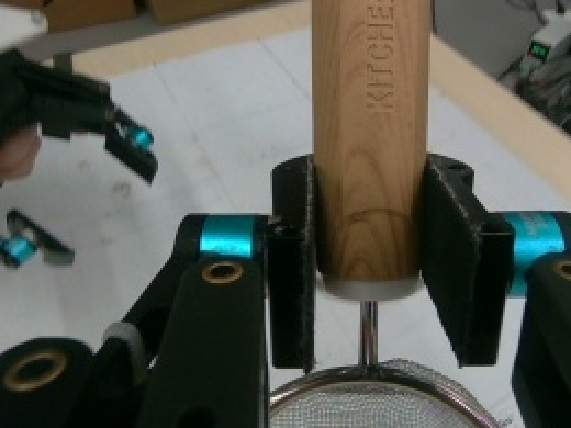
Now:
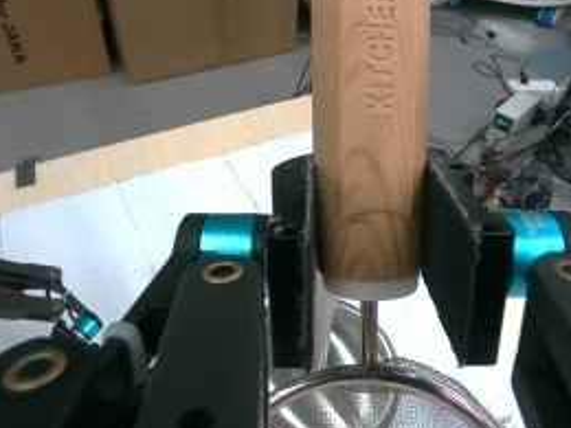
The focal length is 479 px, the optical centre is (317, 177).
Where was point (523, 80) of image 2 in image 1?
[560, 9]
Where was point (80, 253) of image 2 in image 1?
hidden
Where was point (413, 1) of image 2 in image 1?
moved
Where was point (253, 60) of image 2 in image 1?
out of view
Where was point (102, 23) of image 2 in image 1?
out of view
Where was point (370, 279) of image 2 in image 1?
moved
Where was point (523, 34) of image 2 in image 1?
out of view
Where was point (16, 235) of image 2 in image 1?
hidden
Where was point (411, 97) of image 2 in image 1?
moved
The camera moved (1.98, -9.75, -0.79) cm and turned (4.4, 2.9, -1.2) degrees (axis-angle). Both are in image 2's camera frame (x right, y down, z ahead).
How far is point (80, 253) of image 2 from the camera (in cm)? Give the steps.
Match in image 1: hidden, so can't triangulate
Depth ≈ 47.6 cm
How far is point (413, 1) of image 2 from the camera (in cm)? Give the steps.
Match in image 1: it moved, so can't triangulate
Depth ≈ 9.1 cm
